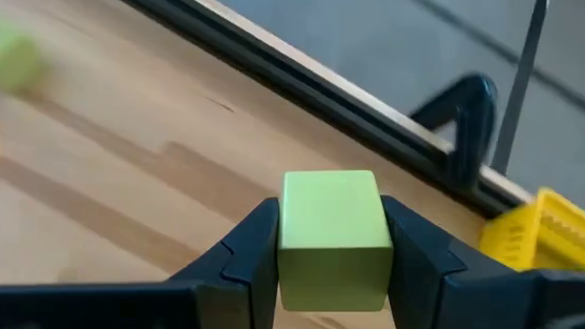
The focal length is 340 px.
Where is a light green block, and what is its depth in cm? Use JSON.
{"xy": [335, 244], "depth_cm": 8.4}
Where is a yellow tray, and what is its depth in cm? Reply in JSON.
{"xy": [547, 235], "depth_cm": 24.3}
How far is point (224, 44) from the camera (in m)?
0.240
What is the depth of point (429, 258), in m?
0.066
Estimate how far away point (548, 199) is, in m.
0.217
